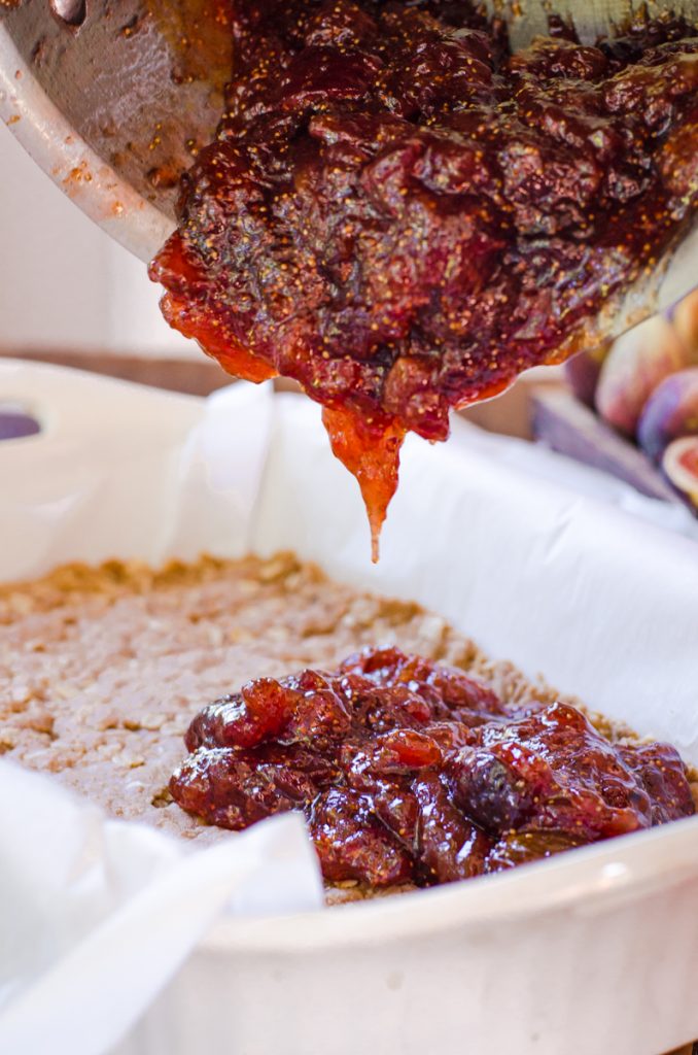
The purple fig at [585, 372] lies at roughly 83.1 centimetres from the camera.
